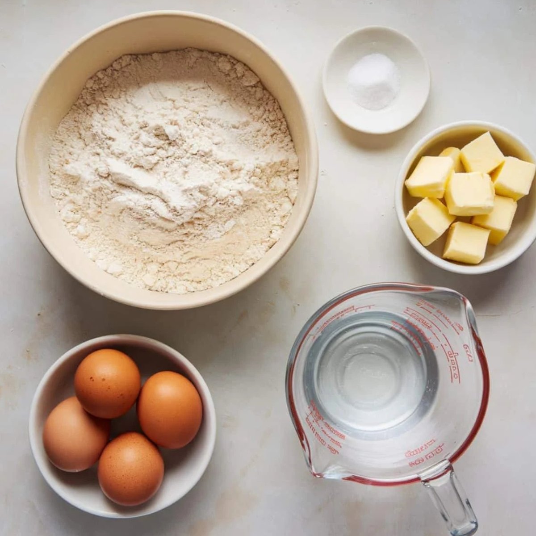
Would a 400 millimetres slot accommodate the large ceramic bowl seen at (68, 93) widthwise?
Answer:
Yes
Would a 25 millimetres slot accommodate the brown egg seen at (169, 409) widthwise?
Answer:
No
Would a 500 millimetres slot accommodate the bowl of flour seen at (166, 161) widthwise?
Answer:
Yes
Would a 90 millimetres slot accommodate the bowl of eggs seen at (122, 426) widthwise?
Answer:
No
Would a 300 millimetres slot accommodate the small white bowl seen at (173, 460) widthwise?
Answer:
Yes
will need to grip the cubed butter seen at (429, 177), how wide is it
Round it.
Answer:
3 centimetres
